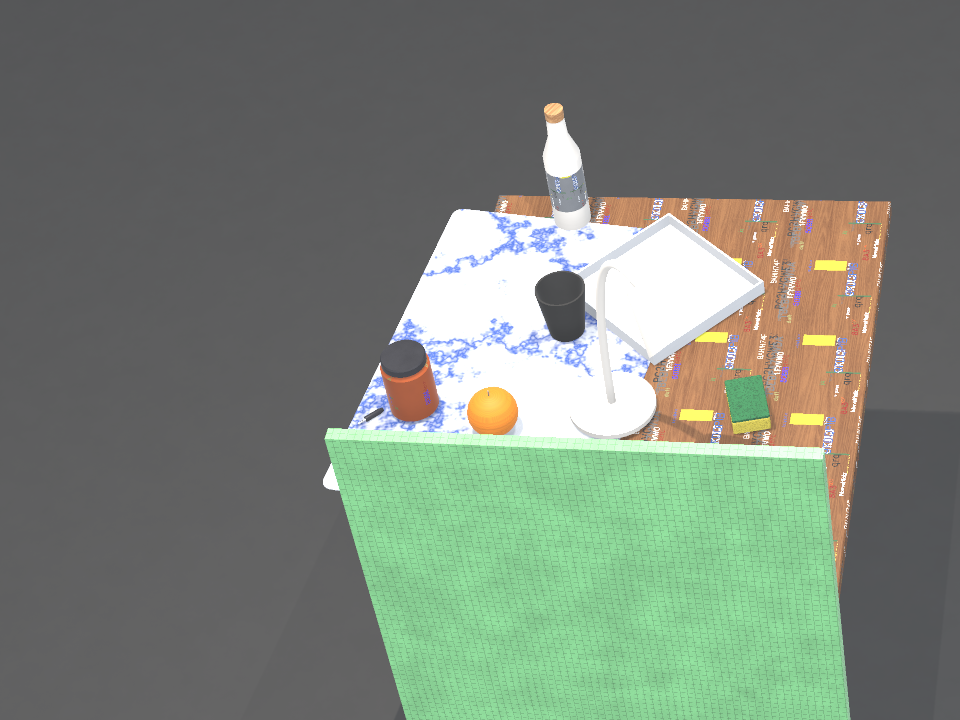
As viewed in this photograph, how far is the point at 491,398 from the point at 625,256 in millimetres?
412

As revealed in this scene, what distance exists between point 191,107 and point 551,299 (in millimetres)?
1841

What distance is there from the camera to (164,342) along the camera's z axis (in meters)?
5.152

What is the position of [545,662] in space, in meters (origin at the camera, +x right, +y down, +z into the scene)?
(0.094, 0.434, 3.739)

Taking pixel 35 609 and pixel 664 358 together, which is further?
pixel 35 609

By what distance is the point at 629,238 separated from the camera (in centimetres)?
415.1

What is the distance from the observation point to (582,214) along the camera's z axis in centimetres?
420.6

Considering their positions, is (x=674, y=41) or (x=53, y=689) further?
(x=674, y=41)

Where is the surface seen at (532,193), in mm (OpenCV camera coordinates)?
(107, -338, 5293)

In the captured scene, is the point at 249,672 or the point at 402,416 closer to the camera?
the point at 402,416

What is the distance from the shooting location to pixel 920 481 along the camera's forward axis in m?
4.586

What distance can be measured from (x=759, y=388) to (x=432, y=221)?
153.9 centimetres

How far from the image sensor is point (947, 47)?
5.412 m

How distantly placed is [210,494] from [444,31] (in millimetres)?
1379

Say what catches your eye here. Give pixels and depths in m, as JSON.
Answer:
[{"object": "cup", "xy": [562, 304], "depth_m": 3.972}, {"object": "sponge", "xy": [747, 404], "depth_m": 3.847}]

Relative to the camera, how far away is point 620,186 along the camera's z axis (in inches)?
207.31

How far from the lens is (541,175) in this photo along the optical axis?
5.328 meters

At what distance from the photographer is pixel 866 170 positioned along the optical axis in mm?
5183
